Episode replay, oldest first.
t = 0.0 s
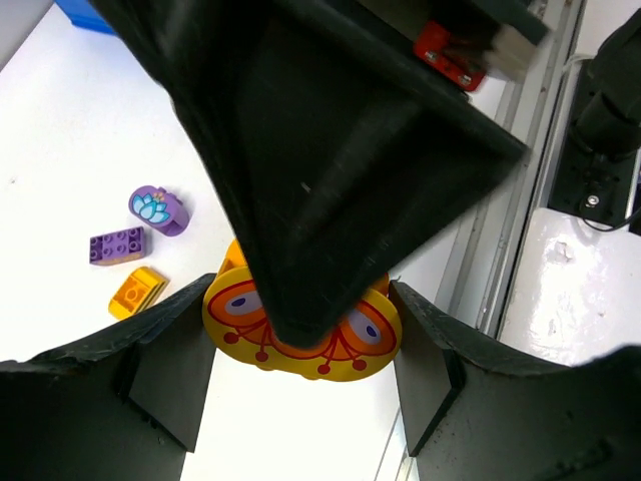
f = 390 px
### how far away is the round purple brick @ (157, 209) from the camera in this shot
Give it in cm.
43.0

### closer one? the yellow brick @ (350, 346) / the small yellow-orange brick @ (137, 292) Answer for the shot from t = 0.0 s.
yellow brick

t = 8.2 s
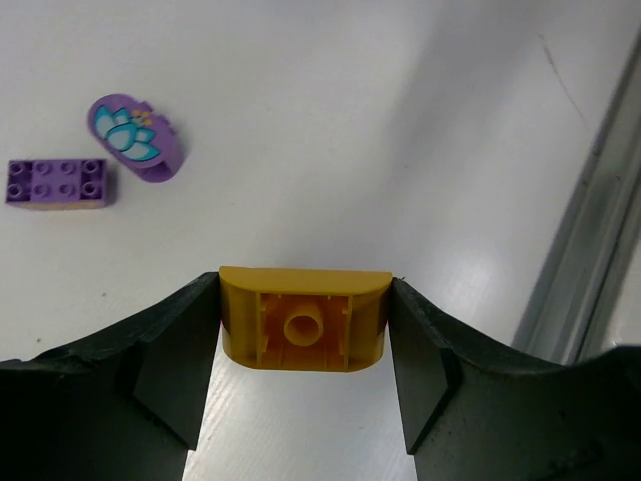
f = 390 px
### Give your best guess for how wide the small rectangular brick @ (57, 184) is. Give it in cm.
3.4

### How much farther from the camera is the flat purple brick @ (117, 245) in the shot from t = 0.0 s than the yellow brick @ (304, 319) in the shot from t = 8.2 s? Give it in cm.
30.3

